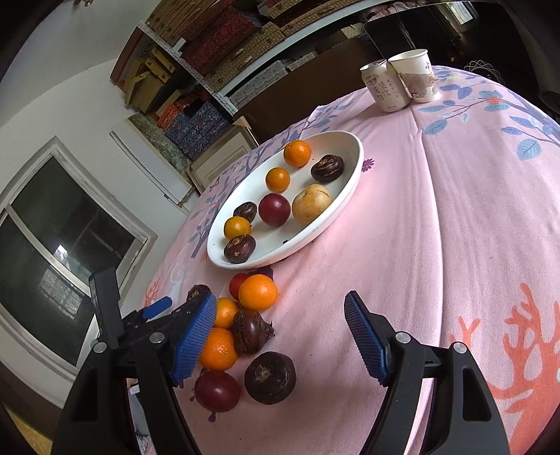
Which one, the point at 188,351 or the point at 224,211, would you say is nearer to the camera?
the point at 188,351

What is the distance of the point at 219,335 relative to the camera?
178 millimetres

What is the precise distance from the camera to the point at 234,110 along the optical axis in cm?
114.2

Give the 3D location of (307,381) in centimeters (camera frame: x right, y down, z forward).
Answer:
(1.9, 10.2, 12.9)

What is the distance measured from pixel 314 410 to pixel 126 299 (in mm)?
1312

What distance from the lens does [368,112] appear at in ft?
1.10

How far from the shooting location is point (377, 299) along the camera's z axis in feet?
0.45

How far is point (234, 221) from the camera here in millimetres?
278

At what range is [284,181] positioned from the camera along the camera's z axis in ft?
1.01

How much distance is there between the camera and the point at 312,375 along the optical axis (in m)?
0.13

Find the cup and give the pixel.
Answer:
(417, 75)

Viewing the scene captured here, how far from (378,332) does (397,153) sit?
22.3cm

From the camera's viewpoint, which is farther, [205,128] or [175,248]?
[205,128]

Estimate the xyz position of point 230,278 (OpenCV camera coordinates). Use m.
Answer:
(-0.069, 0.053, 0.279)

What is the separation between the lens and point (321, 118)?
18.01 inches

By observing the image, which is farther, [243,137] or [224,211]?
[243,137]

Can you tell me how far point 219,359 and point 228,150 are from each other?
1312mm

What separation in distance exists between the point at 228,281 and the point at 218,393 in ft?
0.52
